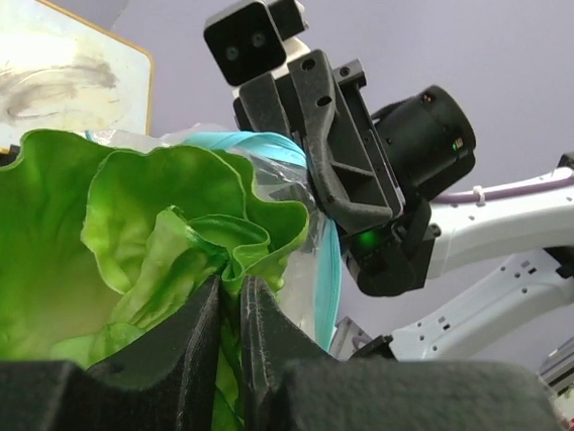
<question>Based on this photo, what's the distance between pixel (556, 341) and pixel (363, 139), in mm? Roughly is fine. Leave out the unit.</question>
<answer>708</answer>
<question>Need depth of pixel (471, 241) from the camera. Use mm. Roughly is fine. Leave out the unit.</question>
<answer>378</answer>
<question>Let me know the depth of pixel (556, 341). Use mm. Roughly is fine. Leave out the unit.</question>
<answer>758</answer>
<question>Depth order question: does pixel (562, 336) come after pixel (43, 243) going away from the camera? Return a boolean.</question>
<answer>true</answer>
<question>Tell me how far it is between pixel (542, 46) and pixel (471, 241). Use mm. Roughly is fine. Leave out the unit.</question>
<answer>469</answer>
